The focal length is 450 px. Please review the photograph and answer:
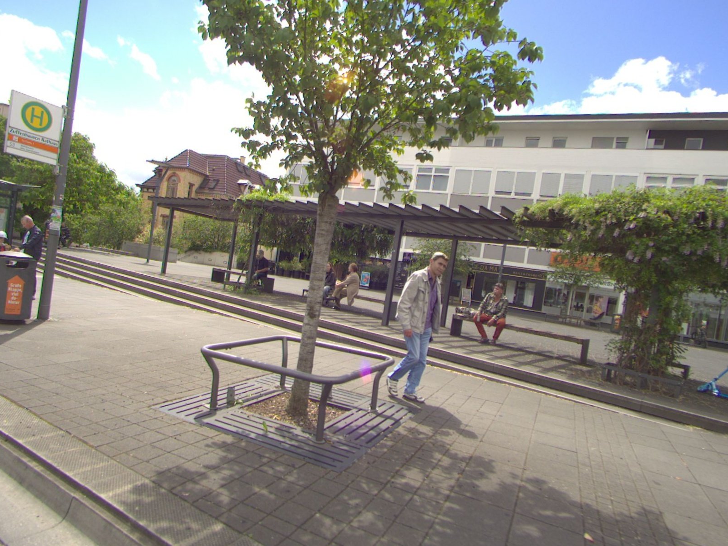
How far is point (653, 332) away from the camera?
726 centimetres

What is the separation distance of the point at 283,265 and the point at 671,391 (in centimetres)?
2847

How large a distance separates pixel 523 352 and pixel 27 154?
956cm

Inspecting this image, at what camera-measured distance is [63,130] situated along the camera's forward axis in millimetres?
7183

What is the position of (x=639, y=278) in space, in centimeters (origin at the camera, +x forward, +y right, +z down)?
(755, 448, 9)

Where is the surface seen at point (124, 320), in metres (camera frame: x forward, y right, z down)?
(8.22, -4.51, 0.86)

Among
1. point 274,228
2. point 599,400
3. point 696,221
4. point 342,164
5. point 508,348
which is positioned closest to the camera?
point 342,164

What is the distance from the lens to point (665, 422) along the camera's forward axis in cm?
579

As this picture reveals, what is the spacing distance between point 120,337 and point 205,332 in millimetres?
1570

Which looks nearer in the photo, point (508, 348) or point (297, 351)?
point (297, 351)

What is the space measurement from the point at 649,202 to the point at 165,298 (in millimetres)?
11111

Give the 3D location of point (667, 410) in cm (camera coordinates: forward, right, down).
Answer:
(590, 387, 170)

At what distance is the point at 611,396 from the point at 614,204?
9.59 ft

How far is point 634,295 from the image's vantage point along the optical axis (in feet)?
25.1

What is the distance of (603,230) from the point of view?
23.9ft

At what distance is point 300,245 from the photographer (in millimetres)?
17000

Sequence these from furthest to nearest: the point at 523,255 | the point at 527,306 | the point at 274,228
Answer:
the point at 527,306 → the point at 523,255 → the point at 274,228

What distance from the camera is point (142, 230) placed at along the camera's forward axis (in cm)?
4737

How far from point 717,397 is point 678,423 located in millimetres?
2554

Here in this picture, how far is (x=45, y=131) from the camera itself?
692 centimetres

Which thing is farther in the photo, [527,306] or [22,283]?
[527,306]

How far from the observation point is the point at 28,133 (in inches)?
266

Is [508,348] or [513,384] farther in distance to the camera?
[508,348]
